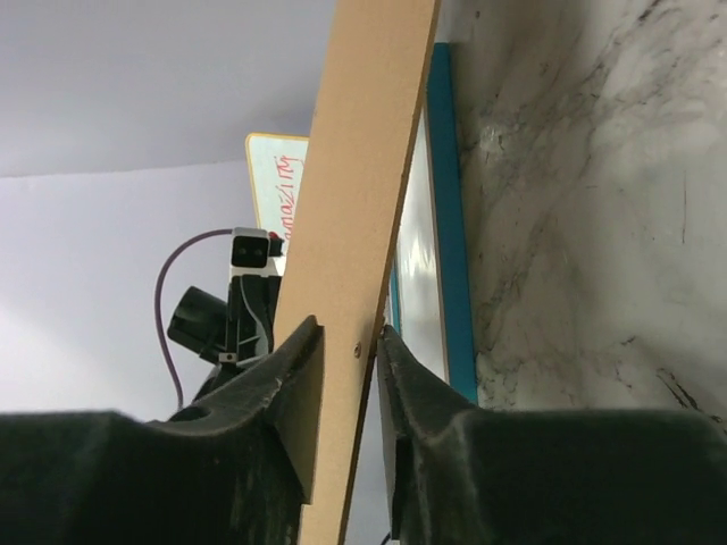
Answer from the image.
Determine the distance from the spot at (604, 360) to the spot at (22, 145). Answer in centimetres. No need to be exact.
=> 99 cm
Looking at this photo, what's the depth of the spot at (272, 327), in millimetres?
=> 434 mm
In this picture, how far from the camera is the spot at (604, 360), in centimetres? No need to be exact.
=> 16 cm
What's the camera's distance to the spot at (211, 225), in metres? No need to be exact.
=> 0.98 m
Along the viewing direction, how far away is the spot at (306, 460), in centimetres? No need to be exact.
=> 10 cm
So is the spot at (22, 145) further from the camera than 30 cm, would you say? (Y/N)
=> Y
